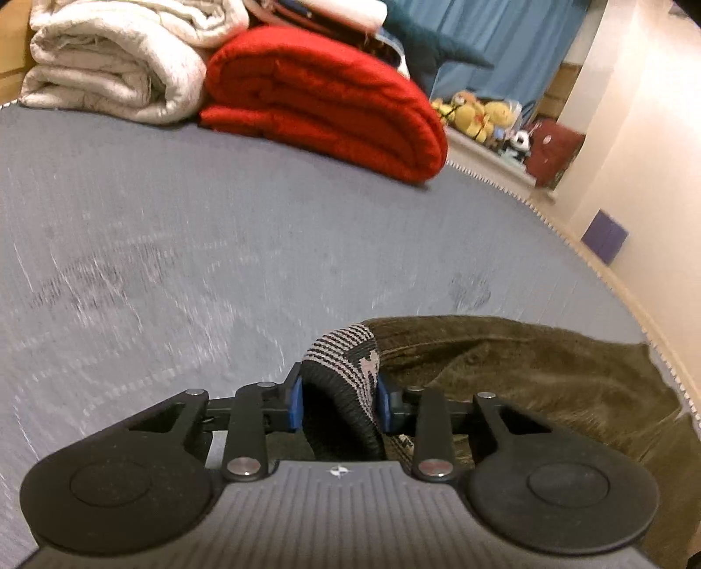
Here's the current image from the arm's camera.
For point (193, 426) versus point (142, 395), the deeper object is point (142, 395).
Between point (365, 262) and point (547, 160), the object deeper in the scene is point (547, 160).
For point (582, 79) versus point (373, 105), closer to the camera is point (373, 105).
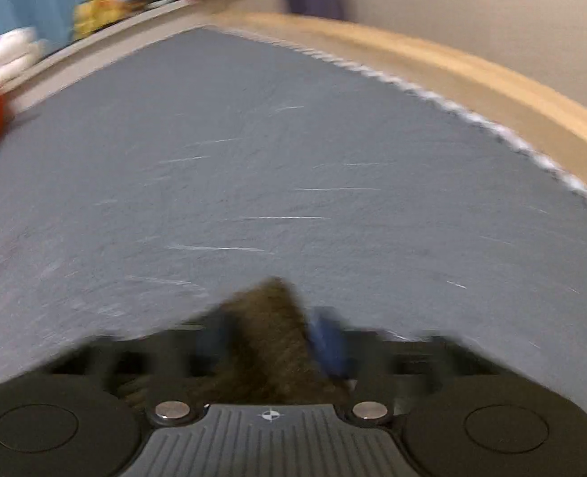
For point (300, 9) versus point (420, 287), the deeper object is point (300, 9).
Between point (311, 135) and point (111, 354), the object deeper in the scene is point (311, 135).
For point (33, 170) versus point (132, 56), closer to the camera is point (33, 170).
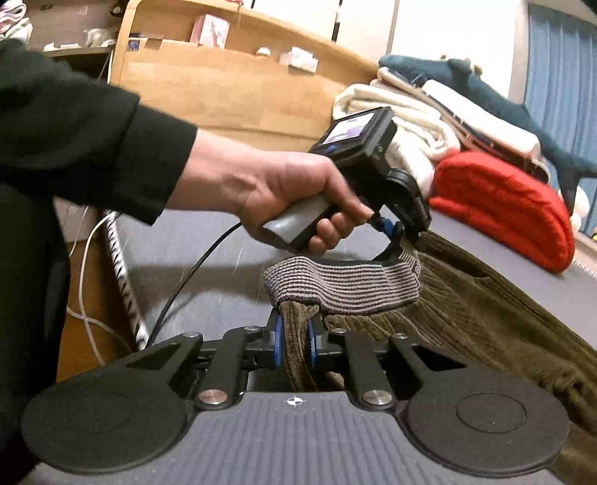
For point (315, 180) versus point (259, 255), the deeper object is point (259, 255).
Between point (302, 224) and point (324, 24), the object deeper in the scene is point (324, 24).
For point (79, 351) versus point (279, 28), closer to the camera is point (79, 351).
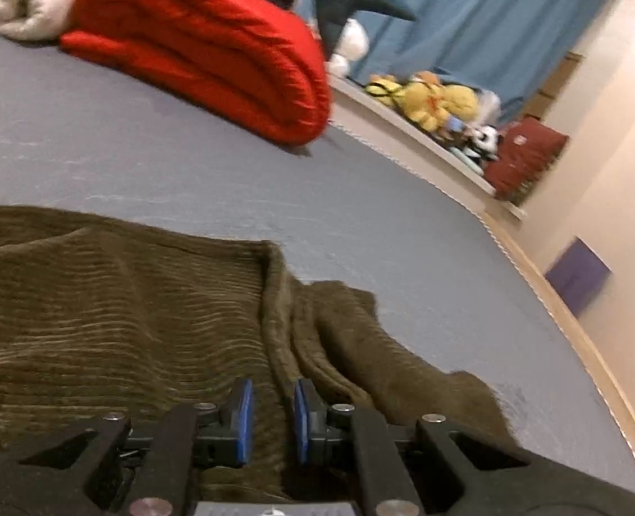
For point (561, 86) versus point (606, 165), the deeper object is point (561, 86).
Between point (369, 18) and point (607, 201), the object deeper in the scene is point (369, 18).
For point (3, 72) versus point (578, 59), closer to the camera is point (3, 72).
